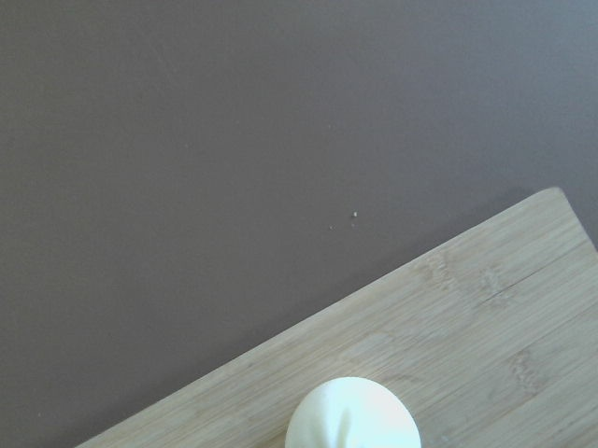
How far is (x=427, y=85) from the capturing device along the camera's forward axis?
0.835 feet

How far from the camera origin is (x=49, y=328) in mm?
216

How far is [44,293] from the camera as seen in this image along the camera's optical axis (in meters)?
0.218

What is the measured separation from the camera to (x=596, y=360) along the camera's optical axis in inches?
8.98

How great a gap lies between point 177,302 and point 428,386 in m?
0.134

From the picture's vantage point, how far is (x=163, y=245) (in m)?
0.227

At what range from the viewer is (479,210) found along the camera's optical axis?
0.816ft

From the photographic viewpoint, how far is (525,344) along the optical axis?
225 mm

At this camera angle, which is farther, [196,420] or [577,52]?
[577,52]

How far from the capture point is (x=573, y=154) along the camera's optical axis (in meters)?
0.260

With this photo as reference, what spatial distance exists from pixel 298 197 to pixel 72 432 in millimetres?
163

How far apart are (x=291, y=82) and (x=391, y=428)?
0.183 meters

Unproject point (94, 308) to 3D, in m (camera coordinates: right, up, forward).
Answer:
(-0.103, -0.041, 0.220)

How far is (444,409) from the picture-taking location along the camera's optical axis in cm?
21.5

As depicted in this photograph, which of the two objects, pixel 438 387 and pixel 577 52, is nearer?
pixel 438 387

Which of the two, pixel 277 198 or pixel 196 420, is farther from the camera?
pixel 277 198

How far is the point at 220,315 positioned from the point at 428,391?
0.111 meters

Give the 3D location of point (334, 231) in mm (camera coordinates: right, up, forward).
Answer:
(19, -3, 238)

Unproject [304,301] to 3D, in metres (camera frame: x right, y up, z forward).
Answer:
(0.002, -0.040, 0.231)

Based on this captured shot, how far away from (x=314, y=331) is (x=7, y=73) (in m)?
0.210

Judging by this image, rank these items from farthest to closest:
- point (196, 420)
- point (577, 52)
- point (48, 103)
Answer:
point (577, 52) → point (48, 103) → point (196, 420)

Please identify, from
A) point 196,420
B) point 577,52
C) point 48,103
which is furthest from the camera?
point 577,52

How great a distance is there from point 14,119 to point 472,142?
0.251 meters
